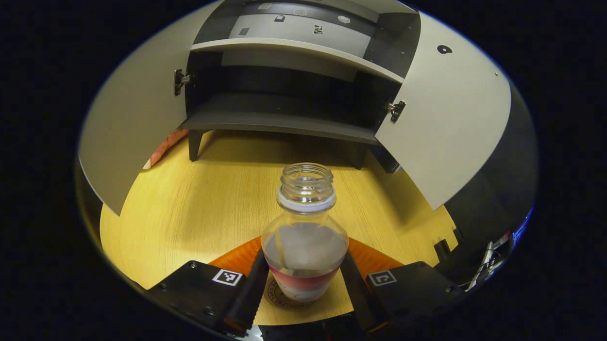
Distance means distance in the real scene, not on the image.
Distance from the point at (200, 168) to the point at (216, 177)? Roughly 5.3cm.
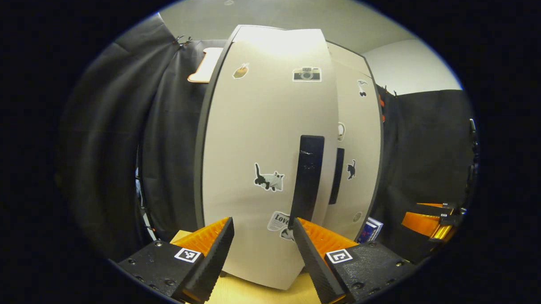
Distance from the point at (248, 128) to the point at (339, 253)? Roughly 24.1cm.
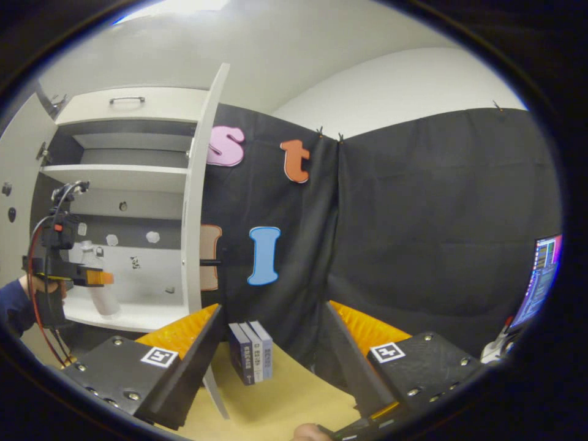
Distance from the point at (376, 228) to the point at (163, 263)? Roughly 88.7cm.
